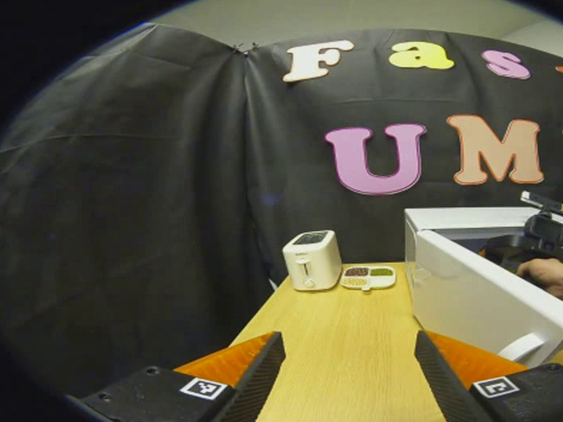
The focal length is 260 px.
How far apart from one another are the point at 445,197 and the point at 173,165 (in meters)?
0.823

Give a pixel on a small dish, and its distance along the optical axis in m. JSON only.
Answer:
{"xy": [367, 277], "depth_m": 0.698}

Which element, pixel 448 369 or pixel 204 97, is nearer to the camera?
pixel 448 369

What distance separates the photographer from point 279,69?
0.785m

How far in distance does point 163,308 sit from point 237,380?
2.046 ft

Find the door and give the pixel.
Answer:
(485, 300)

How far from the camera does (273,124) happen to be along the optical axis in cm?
83.2

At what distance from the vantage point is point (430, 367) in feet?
0.287

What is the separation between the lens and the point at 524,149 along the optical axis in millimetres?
539

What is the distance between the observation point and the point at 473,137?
24.02 inches

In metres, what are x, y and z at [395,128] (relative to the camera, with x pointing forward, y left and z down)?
(0.699, -0.332, -0.304)

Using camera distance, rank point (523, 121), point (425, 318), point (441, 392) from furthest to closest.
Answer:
point (523, 121) → point (425, 318) → point (441, 392)

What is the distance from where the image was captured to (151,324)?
545 mm

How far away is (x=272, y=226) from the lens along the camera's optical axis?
0.907m

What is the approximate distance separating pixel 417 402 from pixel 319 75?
0.982m

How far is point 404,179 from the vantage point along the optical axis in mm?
727

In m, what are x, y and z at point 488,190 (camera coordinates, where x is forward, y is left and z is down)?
(0.629, -0.656, -0.102)

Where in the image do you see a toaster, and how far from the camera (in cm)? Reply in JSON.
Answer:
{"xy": [311, 260], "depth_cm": 65.8}

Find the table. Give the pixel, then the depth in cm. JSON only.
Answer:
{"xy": [341, 348], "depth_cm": 41.4}

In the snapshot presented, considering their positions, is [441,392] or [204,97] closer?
[441,392]

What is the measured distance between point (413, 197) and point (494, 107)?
47.1cm
